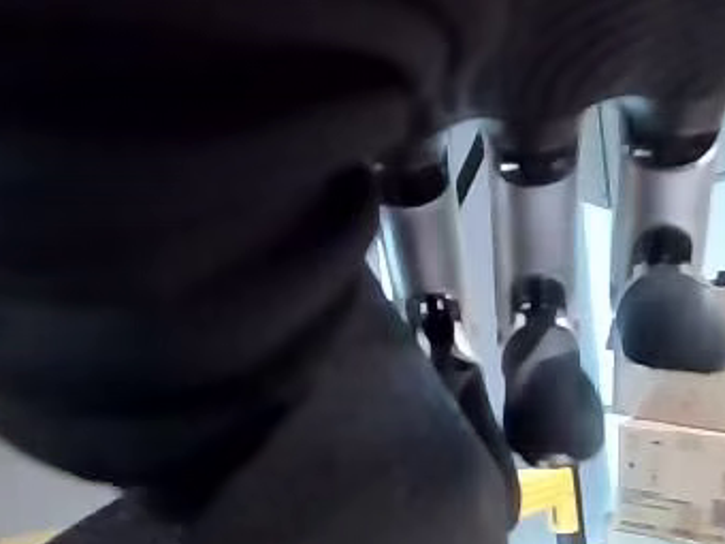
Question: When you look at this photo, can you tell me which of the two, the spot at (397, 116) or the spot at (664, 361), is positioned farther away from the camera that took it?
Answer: The spot at (664, 361)

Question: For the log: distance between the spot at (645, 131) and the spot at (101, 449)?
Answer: 3.3 inches

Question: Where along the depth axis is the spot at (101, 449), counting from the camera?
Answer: 3.1 inches

